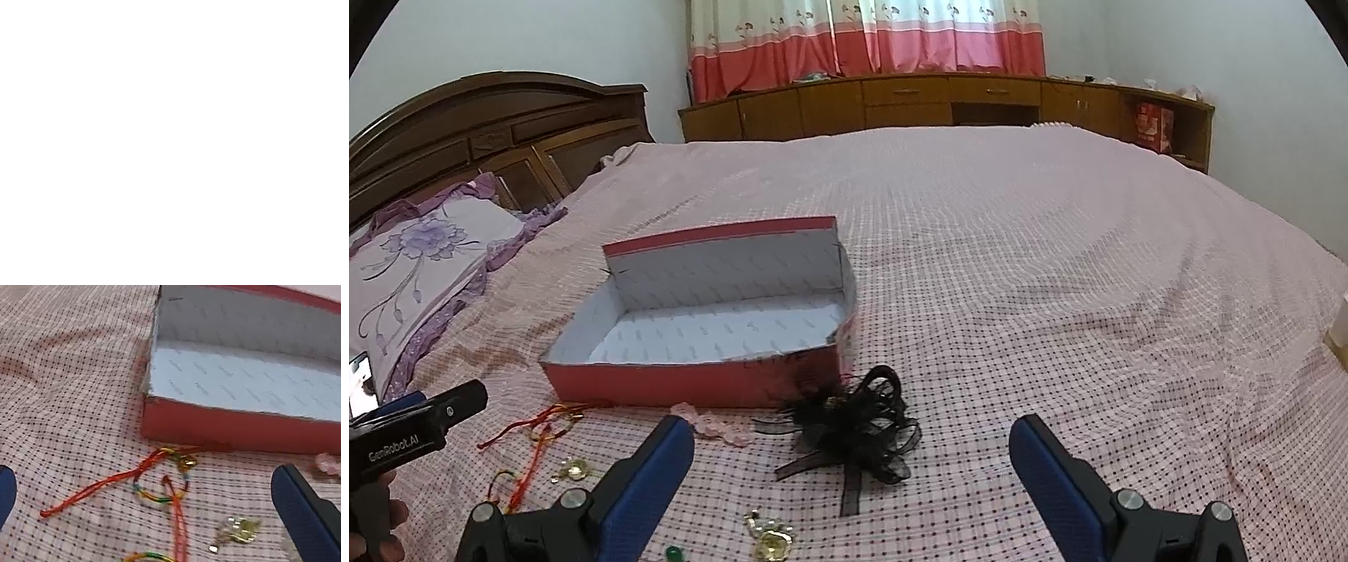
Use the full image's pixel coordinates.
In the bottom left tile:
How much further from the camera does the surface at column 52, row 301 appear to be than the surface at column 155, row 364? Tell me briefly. About 6.2 cm.
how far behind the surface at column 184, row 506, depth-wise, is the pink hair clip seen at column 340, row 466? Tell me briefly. Just about 3.0 cm.
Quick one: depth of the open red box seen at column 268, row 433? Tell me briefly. About 22.4 cm from the camera.
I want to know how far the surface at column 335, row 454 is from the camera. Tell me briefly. Around 24.5 cm.
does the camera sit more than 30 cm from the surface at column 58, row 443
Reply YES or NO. NO.
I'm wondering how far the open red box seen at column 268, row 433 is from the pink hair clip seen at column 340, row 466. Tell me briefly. 7.9 cm
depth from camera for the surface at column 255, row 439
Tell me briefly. 22.9 cm.
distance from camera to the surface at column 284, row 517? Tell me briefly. Approximately 10.2 cm.
